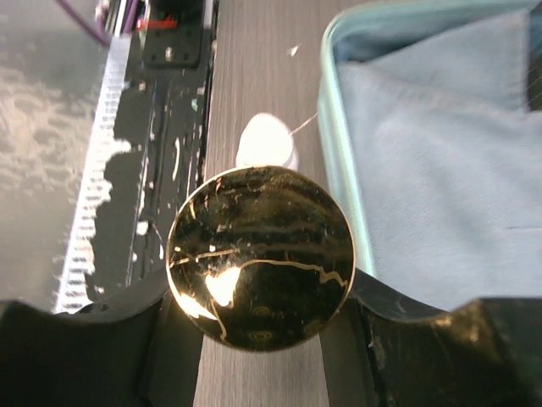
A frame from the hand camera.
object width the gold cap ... 4.7 cm.
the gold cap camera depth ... 8.3 cm.
